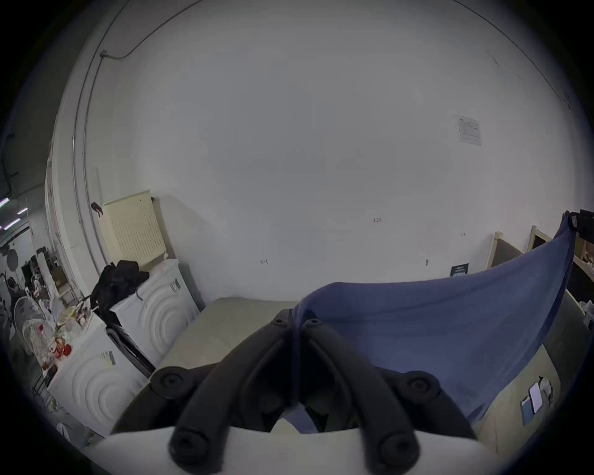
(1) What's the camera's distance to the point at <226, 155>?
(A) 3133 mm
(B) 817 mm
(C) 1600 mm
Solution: B
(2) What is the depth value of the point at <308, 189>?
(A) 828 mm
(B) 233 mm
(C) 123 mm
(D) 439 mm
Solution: A
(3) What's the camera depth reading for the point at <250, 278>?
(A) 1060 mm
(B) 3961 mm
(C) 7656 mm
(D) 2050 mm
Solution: A
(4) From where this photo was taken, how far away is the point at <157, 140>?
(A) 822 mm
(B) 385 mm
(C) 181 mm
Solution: A
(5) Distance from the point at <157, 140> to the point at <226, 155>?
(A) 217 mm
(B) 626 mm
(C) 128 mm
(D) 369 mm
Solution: B
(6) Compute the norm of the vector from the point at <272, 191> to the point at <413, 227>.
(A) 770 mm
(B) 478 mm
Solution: A
